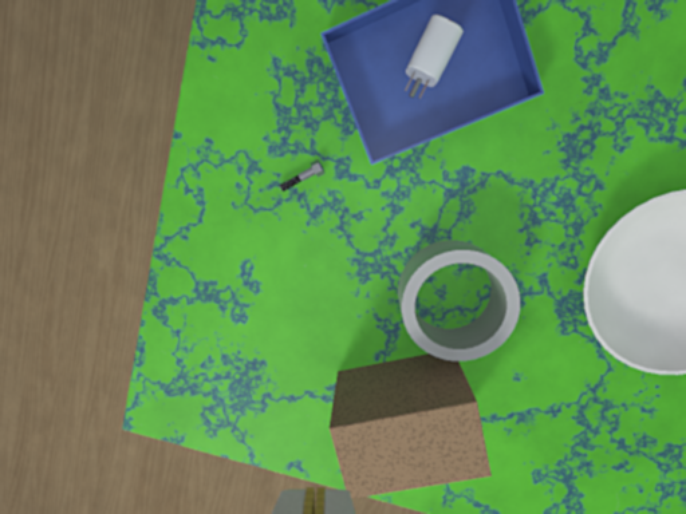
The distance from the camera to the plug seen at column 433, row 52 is 0.32 m.
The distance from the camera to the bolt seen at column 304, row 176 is 0.38 m.
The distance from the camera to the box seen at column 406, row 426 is 0.33 m.
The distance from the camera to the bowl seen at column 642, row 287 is 0.39 m.
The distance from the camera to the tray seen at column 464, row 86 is 0.36 m.
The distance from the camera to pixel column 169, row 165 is 0.39 m.
